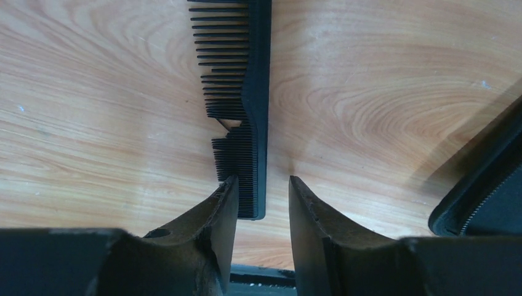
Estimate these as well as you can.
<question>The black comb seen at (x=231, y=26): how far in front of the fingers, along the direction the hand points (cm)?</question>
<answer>1.5</answer>
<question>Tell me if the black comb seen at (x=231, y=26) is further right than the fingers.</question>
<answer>nope</answer>
